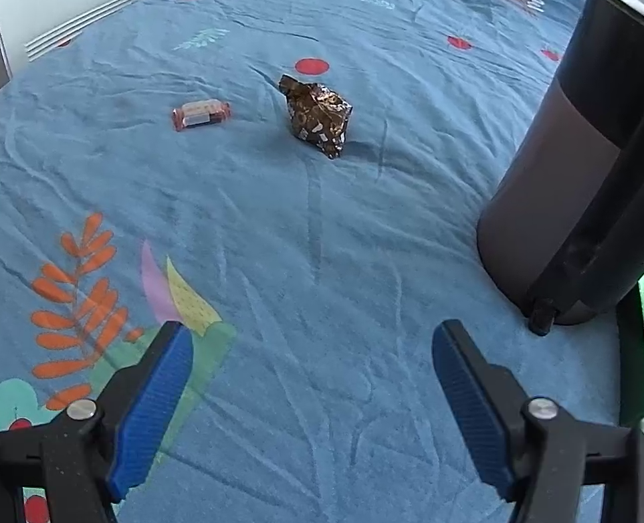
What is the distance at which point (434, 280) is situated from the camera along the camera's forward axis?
11.72 inches

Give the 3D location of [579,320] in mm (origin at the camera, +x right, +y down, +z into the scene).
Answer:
(205, 52, 282)

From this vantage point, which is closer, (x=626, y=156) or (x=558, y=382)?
(x=626, y=156)

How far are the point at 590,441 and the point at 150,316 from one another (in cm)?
26.2

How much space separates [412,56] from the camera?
0.52 m

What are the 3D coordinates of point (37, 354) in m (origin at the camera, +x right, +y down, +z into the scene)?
(-0.196, 0.071, 0.232)

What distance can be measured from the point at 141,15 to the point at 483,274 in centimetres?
72.1

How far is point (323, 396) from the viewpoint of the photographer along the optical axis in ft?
0.79

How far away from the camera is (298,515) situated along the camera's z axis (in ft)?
0.64

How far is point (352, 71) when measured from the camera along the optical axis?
474 millimetres

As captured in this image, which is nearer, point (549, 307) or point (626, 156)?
point (626, 156)

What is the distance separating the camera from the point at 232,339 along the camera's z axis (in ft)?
0.85

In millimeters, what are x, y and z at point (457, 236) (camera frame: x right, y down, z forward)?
(113, -19, 329)

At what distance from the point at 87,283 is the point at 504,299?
31.4 centimetres

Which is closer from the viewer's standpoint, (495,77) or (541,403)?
(541,403)

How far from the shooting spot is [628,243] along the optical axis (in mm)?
158

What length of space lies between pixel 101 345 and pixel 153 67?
15.34 inches

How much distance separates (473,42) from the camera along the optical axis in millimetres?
594

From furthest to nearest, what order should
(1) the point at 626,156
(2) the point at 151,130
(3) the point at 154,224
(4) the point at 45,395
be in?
(2) the point at 151,130 → (3) the point at 154,224 → (4) the point at 45,395 → (1) the point at 626,156

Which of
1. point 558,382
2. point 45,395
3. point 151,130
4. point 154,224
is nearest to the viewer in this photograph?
point 45,395

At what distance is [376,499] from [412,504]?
0.069 feet

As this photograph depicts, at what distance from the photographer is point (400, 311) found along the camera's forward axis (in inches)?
11.04

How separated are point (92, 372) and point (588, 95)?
35.0 centimetres
